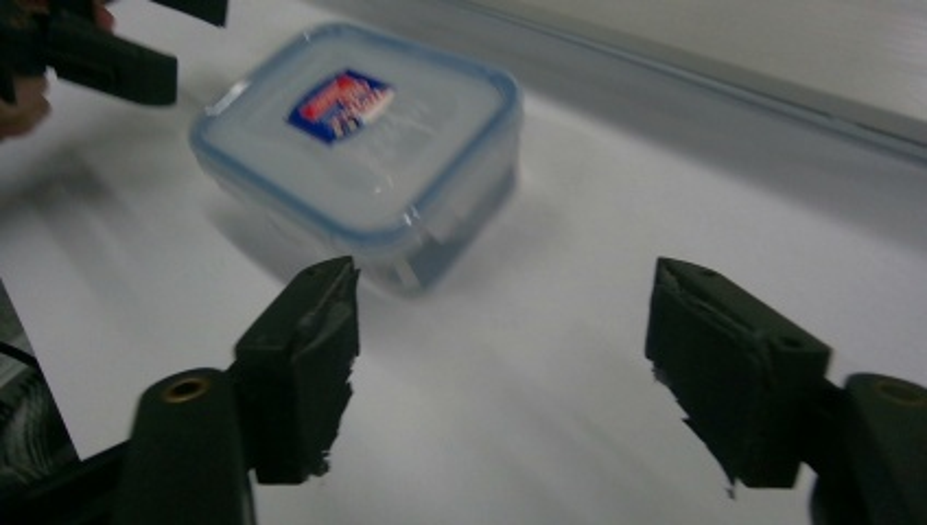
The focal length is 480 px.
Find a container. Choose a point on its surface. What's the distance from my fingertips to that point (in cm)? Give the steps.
Where the fingertips would meet: at (500, 289), depth ≈ 11.2 cm
Container: at (359, 138), depth ≈ 17.2 cm
Forward = object depth - fingertip depth = 17.2 - 11.2 = 6.0 cm
Right of the fingertips ≈ -4.6 cm
Down from the fingertips ≈ -5.1 cm
Total distance = sqrt(forward^2 + right^2 + down^2) = sqrt(6.0^2 + (-4.6)^2 + (-5.1)^2) = 9.1 cm
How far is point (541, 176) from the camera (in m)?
0.21
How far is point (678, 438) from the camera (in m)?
0.15
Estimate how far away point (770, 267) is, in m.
0.17
